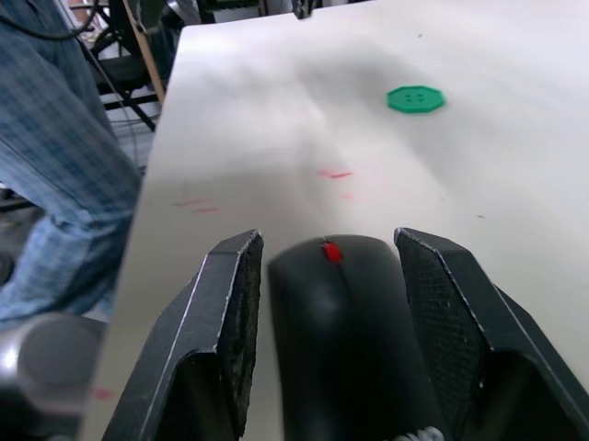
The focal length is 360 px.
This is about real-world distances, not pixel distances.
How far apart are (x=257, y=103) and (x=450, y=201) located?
0.20 m

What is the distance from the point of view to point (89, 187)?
55.7 cm

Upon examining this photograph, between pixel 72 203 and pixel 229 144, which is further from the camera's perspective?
pixel 72 203

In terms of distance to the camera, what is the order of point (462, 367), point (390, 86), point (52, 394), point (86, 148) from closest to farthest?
point (462, 367) < point (52, 394) < point (390, 86) < point (86, 148)

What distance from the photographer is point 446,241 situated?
3.06 inches

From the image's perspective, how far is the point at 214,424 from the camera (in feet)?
0.19

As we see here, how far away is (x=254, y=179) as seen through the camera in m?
0.24

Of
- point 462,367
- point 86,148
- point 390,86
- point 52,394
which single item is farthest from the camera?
point 86,148

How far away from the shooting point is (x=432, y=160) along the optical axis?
234 millimetres

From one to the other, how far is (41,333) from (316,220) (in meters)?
0.25

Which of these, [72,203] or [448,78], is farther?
[72,203]

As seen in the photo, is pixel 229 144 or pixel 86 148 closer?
pixel 229 144

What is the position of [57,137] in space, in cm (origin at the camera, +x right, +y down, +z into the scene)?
(-32.1, -10.8, 48.9)

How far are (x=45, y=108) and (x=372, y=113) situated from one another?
426mm

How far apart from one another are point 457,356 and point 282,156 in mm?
210

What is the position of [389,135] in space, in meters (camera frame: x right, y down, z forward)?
(0.070, -0.059, 0.263)

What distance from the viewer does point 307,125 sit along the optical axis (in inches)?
11.32

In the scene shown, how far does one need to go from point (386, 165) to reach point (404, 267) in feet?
0.52

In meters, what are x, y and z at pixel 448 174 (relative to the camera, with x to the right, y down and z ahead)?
(0.095, -0.026, 0.221)

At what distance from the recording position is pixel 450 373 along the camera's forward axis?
64 mm

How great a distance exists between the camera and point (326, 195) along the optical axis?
21.9 cm

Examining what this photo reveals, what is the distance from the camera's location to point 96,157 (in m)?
0.55
